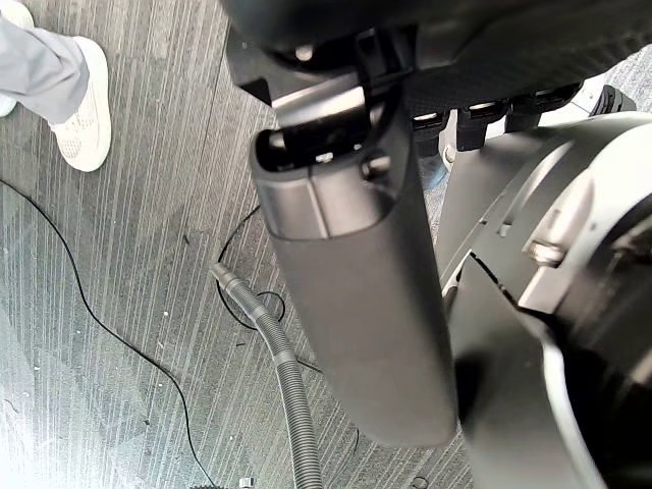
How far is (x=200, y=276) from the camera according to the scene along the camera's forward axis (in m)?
0.699

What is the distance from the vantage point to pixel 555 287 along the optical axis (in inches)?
2.59

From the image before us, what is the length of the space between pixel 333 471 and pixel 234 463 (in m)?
0.275

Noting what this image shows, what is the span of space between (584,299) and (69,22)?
891mm

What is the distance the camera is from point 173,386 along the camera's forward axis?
87.3cm

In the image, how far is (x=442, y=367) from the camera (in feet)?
0.199

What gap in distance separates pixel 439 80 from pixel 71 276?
1.055 m

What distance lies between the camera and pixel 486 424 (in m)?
0.071

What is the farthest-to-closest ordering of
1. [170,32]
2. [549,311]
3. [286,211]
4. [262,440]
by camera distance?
[262,440] > [170,32] > [549,311] > [286,211]

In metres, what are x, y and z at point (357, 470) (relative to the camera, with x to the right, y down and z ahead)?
(0.061, 0.555, 0.769)

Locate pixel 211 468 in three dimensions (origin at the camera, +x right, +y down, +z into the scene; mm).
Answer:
(-335, 607, 846)

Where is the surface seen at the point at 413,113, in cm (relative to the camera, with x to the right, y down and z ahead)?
(1.8, -3.0, 6.8)

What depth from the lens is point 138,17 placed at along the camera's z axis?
578 millimetres

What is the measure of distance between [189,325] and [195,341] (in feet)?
0.146

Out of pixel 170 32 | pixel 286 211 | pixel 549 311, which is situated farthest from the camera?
pixel 170 32

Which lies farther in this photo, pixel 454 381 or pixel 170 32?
pixel 170 32

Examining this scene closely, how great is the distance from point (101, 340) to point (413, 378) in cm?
107.6

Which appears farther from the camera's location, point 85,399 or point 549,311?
point 85,399

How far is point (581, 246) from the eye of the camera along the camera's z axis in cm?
6.4

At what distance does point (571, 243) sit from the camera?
6.5cm

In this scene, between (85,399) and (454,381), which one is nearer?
(454,381)

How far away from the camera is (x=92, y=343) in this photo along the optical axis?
0.873 metres

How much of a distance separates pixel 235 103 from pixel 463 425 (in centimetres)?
65.8
